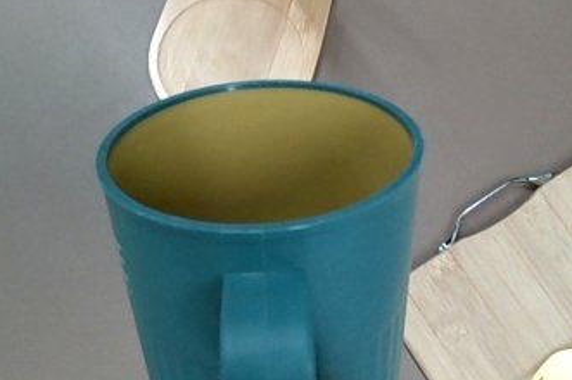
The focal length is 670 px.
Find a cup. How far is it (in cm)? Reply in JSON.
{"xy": [263, 196], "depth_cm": 21.2}
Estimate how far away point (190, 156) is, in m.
0.201
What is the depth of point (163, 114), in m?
0.191
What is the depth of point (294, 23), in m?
0.562
